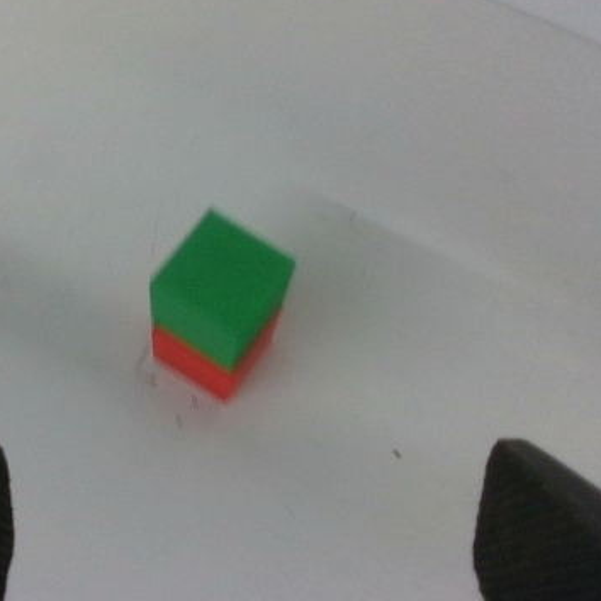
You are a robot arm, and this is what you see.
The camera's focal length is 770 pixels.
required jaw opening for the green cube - 0.052m
